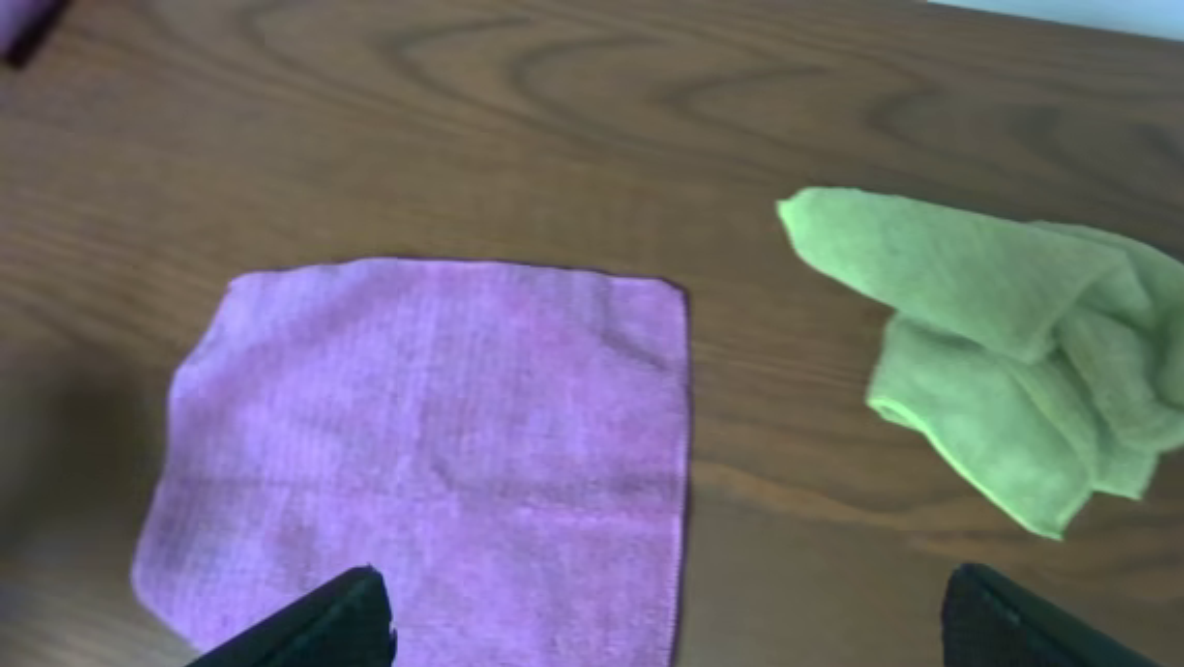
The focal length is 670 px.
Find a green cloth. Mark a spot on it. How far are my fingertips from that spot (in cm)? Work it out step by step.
Where the fingertips would meet: pixel (654, 616), depth ~ 9.5 cm
Green cloth: pixel (1073, 359), depth ~ 35.0 cm
Ahead = object depth - fingertip depth = 35.0 - 9.5 = 25.5 cm
Right of the fingertips ~ 21.9 cm
Down from the fingertips ~ -4.0 cm
Straight-line distance = sqrt(ahead**2 + right**2 + down**2) = sqrt(25.5**2 + 21.9**2 + (-4.0)**2) = 33.9 cm
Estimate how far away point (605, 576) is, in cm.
36.8
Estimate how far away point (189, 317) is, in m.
0.42
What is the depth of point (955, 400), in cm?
36.5
